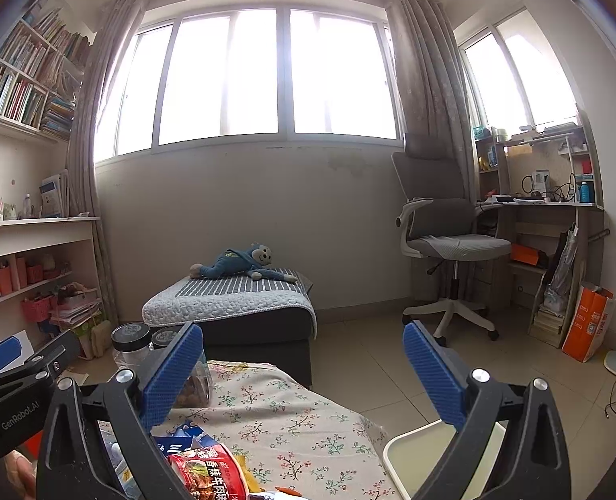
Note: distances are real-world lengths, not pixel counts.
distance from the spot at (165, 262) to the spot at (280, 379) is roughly 103.6 centimeters
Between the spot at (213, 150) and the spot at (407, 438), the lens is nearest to the spot at (407, 438).
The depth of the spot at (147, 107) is 111.8 centimeters.
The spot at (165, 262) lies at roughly 121.8 centimeters from the camera.
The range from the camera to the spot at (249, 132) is 126.5 centimeters.
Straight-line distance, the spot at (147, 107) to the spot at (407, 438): 186.5 centimeters.
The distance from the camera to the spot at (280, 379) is 51.9 centimeters.
